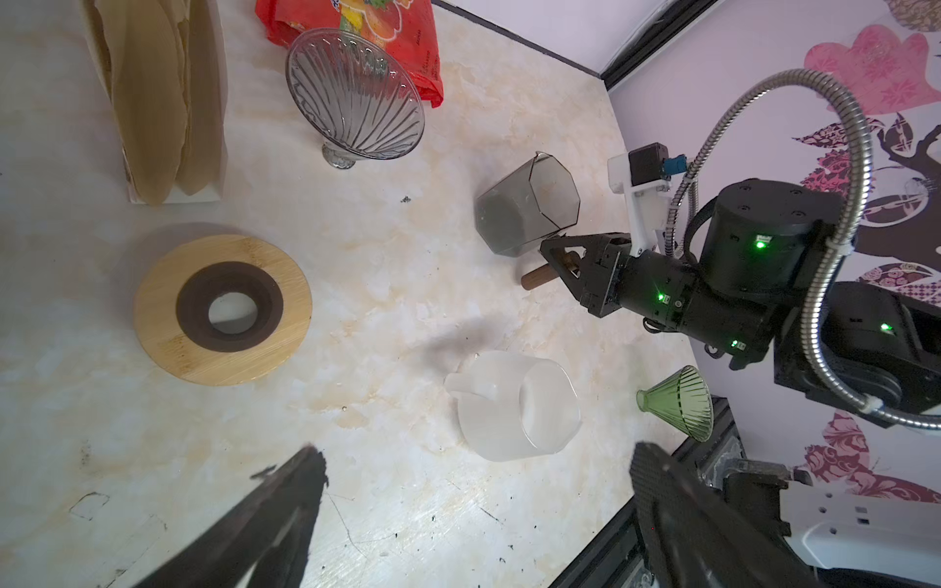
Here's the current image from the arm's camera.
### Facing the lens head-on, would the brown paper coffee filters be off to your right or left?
right

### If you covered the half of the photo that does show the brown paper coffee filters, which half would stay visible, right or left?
right

